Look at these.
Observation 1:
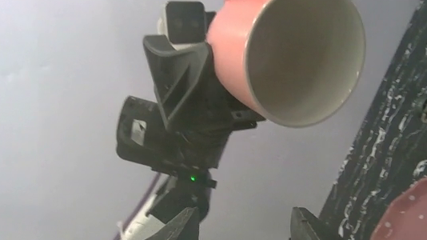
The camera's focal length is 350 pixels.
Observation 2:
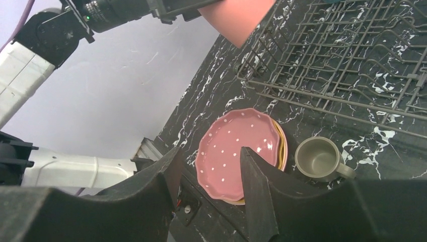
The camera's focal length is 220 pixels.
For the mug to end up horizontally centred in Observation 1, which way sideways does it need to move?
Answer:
left
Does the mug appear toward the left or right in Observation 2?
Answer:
right
